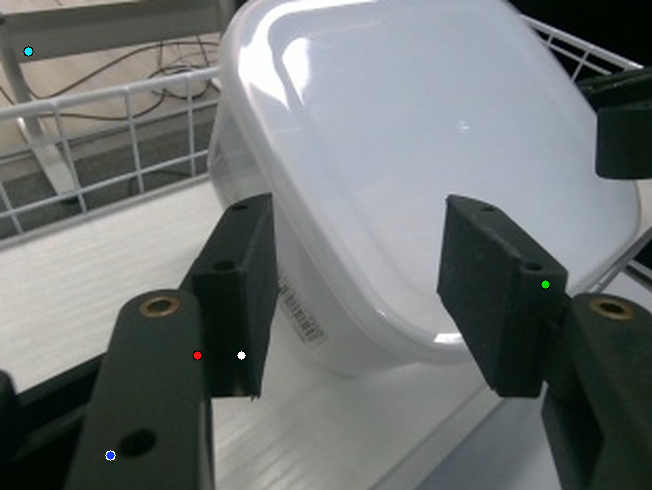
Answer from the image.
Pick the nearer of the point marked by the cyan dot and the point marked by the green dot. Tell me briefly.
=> The point marked by the green dot, by the look of it.
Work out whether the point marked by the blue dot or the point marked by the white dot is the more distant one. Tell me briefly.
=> The point marked by the white dot is farther.
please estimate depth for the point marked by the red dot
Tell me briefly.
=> Roughly 65 mm.
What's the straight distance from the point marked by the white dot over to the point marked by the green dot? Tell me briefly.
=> About 56 mm, straight-line.
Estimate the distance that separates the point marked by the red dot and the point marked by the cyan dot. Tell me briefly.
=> Around 1631 mm.
